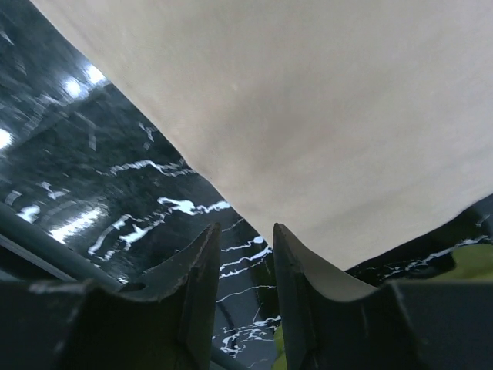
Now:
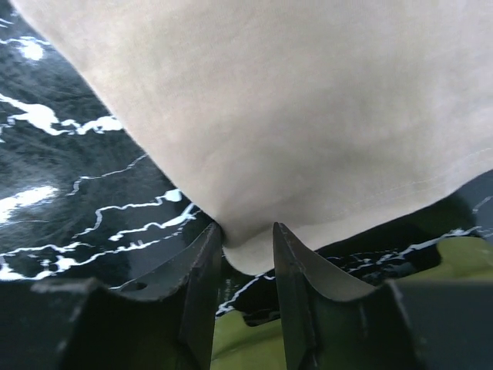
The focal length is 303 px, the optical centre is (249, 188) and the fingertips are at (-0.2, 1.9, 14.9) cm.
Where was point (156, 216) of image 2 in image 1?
[247, 254]
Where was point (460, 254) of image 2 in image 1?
[470, 258]
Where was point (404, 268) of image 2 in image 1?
[429, 271]
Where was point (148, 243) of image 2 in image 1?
[240, 270]
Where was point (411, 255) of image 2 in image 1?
[433, 261]
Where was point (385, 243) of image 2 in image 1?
[410, 254]
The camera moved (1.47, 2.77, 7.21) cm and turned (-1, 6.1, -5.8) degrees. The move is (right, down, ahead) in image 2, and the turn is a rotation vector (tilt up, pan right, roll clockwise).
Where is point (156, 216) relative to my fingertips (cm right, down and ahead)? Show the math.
In image 1: (247, 254)
Lens distortion: small
Without the rotation = (247, 254) rotated by (1, -6.1, 5.8) degrees = (208, 247)
Disparity in x = 208 − 156 = 52 px
Pixels from centre = 208 − 249 = -41 px
Depth = (focal length × move right − pixels from centre × move ahead) / disparity = (303 × 1.47 − (-41) × 7.21) / 52 = (445.41 − (-295.61)) / 52 = 741.02 / 52 = 14.3 cm
Right of the camera = (x − centre x) × depth / focal length = (156 − 249) × 14.3 / 303 = -4.4 cm
Down from the camera = (y − centre y) × depth / focal length = (216 − 188) × 14.3 / 303 = 1.3 cm
Offset = (right, down, depth) − fingertips = (-4.4, 1.3, 14.3) − (-0.2, 1.9, 14.9) = (-4.2, -0.6, -0.6) cm
If I closed now, would that point be between the fingertips? maybe
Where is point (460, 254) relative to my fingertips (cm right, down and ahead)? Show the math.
In image 1: (470, 258)
Lens distortion: small
Without the rotation = (470, 258) rotated by (1, -6.1, 5.8) degrees = (416, 267)
Disparity in x = 416 − 460 = -44 px
Pixels from centre = 416 − 249 = 167 px
Depth = (focal length × move right − pixels from centre × move ahead) / disparity = (303 × 1.47 − 167 × 7.21) / (-44) = (445.41 − 1204.07) / (-44) = -758.66 / (-44) = 17.2 cm
Right of the camera = (x − centre x) × depth / focal length = (460 − 249) × 17.2 / 303 = 12.0 cm
Down from the camera = (y − centre y) × depth / focal length = (254 − 188) × 17.2 / 303 = 3.7 cm
Offset = (right, down, depth) − fingertips = (12.0, 3.7, 17.2) − (-0.2, 1.9, 14.9) = (12.2, 1.8, 2.3) cm
If I closed now, would that point be between the fingertips? no
